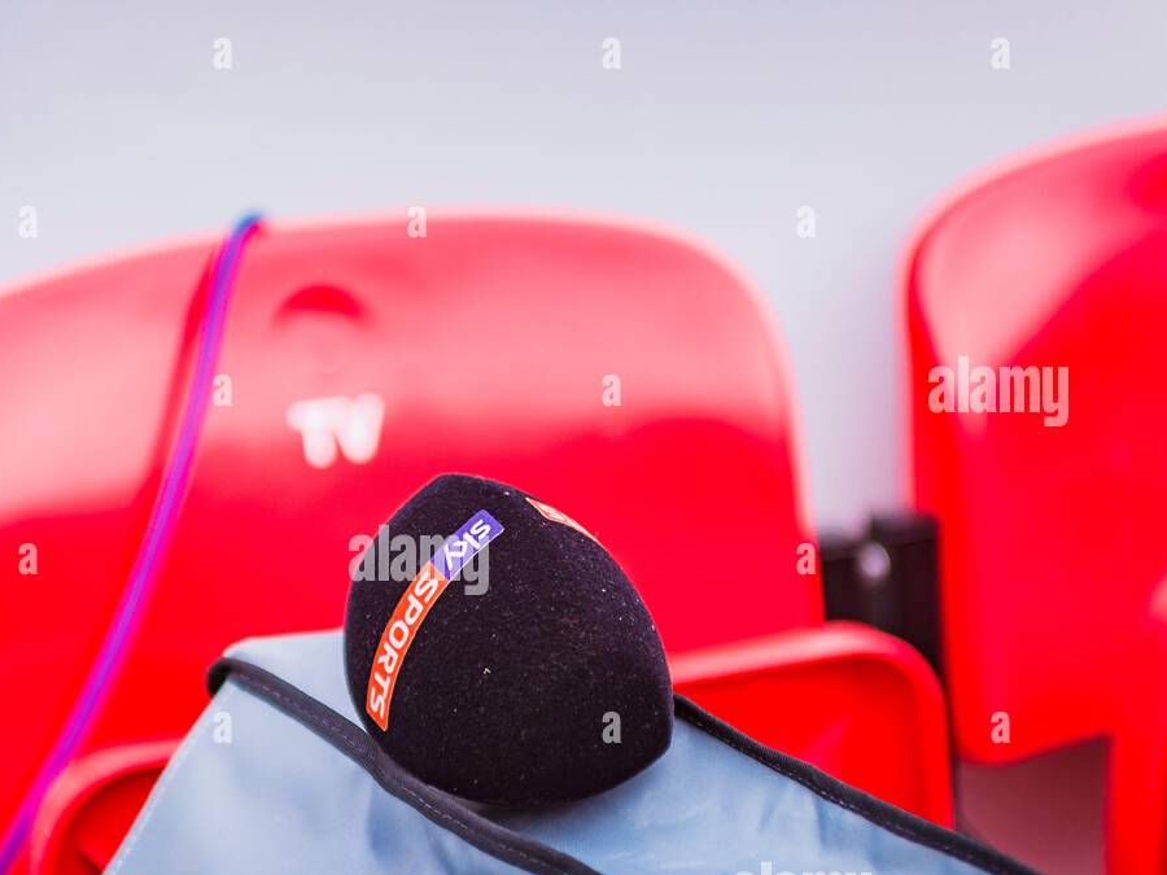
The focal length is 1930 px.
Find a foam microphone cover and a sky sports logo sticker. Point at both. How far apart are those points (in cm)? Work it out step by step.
Foam microphone cover: pixel (502, 650), depth ≈ 64.7 cm
Sky sports logo sticker: pixel (423, 607), depth ≈ 65.7 cm
Difference across the image ≈ 3.0 cm
Depth difference = 65.7 - 64.7 = 1.0 cm
Total distance = √(difference across the image² + depth difference²) = √(3.0² + 1.0²) = 3.2 cm
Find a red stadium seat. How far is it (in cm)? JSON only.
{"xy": [313, 476], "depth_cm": 90.3}
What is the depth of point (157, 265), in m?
0.927
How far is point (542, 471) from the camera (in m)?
0.927
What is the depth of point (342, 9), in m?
1.066
